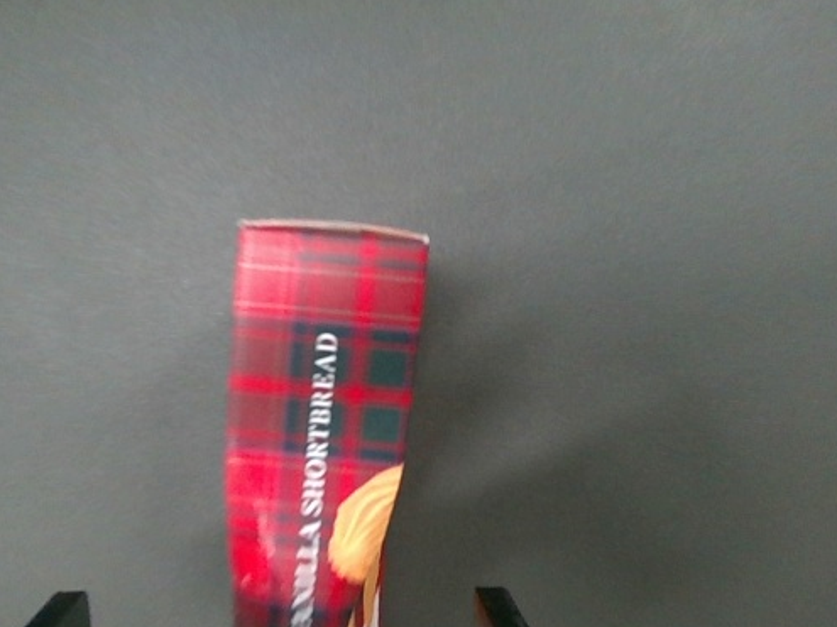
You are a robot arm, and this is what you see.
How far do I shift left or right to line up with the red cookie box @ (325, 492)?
I need to move sideways to line up with the red cookie box @ (325, 492), and the move is 1.2 centimeters right.

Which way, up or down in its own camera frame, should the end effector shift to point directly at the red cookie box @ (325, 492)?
The gripper, to aim squarely at the red cookie box @ (325, 492), must move in the image up.

